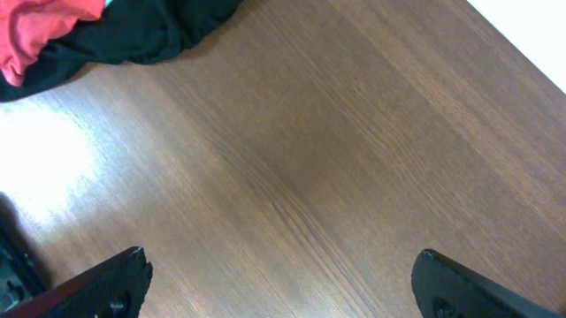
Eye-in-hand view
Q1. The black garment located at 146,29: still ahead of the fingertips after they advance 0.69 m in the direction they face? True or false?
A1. False

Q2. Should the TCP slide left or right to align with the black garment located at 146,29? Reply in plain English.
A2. With the gripper as reference, the black garment located at 146,29 sits to the left.

